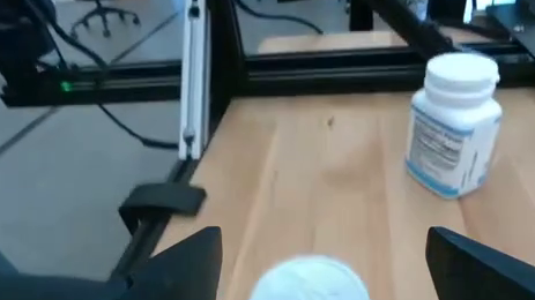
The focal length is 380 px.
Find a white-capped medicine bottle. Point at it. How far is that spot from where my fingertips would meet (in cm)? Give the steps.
Where the fingertips would meet: at (329, 240), depth ≈ 10.9 cm
White-capped medicine bottle: at (455, 110), depth ≈ 21.7 cm
Ahead = object depth - fingertip depth = 21.7 - 10.9 = 10.8 cm
Right of the fingertips ≈ 8.4 cm
Down from the fingertips ≈ -5.7 cm
Total distance = sqrt(ahead^2 + right^2 + down^2) = sqrt(10.8^2 + 8.4^2 + (-5.7)^2) = 14.8 cm
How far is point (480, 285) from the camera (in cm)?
8.1
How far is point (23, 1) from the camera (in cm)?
37.5
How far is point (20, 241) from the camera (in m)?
1.224
